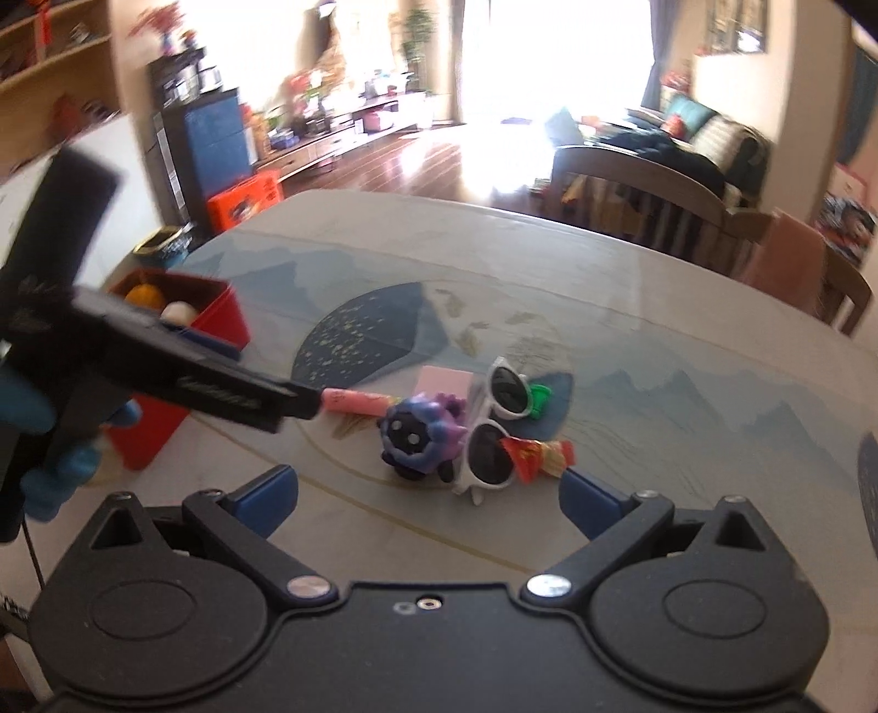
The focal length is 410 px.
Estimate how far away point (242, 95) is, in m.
2.121
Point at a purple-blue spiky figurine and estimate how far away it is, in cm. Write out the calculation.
Pixel: (422, 431)
Endpoints: (380, 433), (464, 439)
Span in pixels = √((464 − 380)² + (439 − 433)²) = 84 px
Actual span ≈ 5.3 cm
Distance = focal length × actual span / span in pixels = 410 × 5.3 / 84 = 25.9 cm
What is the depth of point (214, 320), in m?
0.323
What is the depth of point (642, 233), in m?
0.895
